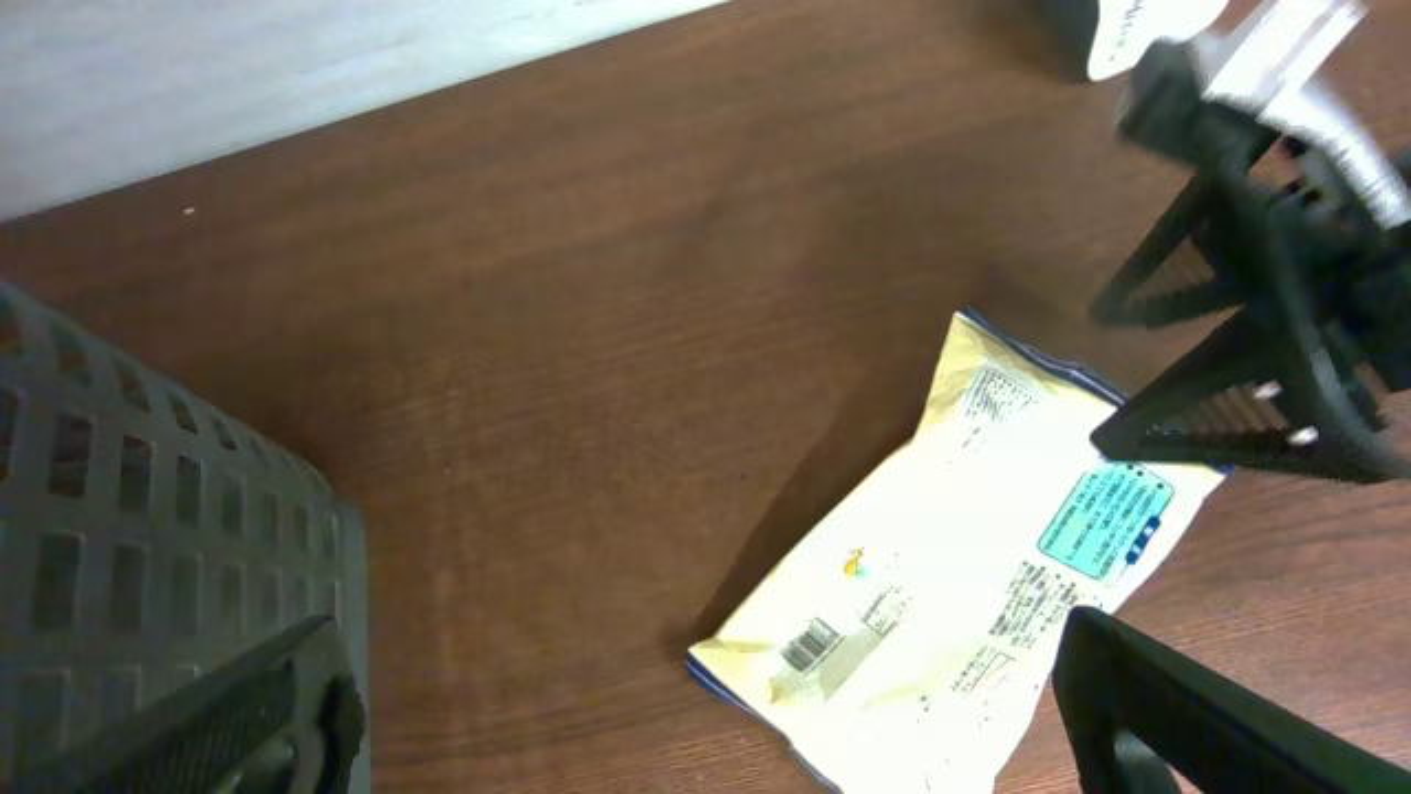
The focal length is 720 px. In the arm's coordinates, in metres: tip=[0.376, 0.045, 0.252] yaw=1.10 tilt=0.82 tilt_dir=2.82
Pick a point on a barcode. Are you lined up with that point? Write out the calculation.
Barcode: pixel (810, 647)
Spot straight below the gripper: (790, 661)
Offset right in the image ≈ 0.009 m
Offset up in the image ≈ 0.007 m
Image right, in the arm's axes = (cos(yaw), sin(yaw)) = (cos(1.10), sin(1.10)) = (0.454, 0.891)
Image up, in the arm's axes = (-sin(yaw), cos(yaw)) = (-0.891, 0.454)
Move = offset right · image right + offset up · image up = 0.009 · (0.454, 0.891) + 0.007 · (-0.891, 0.454) = (-0.002, 0.011) m
Target = tip + move = (0.376, 0.045) + (-0.002, 0.011) = (0.374, 0.056) m
Length of the move = √((-0.002)² + 0.011²) = 0.011 m
Lined up (within 0.02 m)? 0.011 < 0.02, so yes
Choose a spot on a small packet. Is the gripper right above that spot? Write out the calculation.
Small packet: pixel (885, 649)
Spot straight below the gripper: (790, 661)
Offset right in the image ≈ 0.042 m
Offset up in the image ≈ 0.006 m
Image right, in the arm's axes = (cos(yaw), sin(yaw)) = (cos(1.10), sin(1.10)) = (0.454, 0.891)
Image up, in the arm's axes = (-sin(yaw), cos(yaw)) = (-0.891, 0.454)
Move = offset right · image right + offset up · image up = 0.042 · (0.454, 0.891) + 0.006 · (-0.891, 0.454) = (0.014, 0.040) m
Target = tip + move = (0.376, 0.045) + (0.014, 0.040) = (0.390, 0.085) m
Length of the move = √(0.014² + 0.040²) = 0.042 m
Lined up (within 0.02 m)? 0.042 ≥ 0.02, so no
